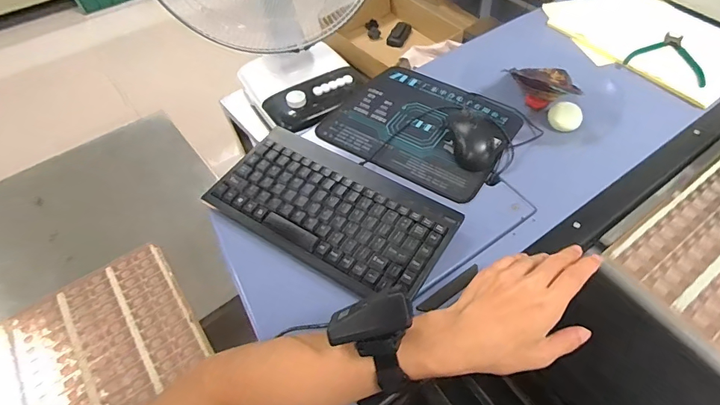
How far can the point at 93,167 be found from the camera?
3.343ft

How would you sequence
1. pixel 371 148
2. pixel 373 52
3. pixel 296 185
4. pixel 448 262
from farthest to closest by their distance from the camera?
1. pixel 373 52
2. pixel 371 148
3. pixel 296 185
4. pixel 448 262

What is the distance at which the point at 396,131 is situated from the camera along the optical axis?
0.615m

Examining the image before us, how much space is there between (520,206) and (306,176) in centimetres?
27.6

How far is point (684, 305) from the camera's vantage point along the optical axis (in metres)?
0.425

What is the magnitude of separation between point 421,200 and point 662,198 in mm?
315

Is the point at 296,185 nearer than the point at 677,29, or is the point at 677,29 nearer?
the point at 296,185

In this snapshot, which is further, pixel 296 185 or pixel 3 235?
pixel 3 235

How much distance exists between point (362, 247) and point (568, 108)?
408 millimetres

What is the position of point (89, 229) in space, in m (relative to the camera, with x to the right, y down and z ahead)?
(-0.570, 0.056, 0.953)

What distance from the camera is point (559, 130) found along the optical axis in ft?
2.009

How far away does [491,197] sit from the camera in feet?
1.738

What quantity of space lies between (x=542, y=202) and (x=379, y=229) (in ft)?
0.710

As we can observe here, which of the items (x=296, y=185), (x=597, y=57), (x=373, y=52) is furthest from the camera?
(x=373, y=52)

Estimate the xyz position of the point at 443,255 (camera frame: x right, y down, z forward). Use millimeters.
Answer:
(98, 62, 480)

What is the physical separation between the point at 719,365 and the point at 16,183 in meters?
1.272

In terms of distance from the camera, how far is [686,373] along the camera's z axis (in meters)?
0.380

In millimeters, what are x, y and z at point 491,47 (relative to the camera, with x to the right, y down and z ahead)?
(234, -275, 722)

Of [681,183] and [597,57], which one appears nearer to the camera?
[681,183]

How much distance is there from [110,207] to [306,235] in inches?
26.90

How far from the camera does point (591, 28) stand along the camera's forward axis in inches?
28.67

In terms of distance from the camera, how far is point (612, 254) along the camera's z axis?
468 mm

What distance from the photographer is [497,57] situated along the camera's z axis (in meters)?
0.706
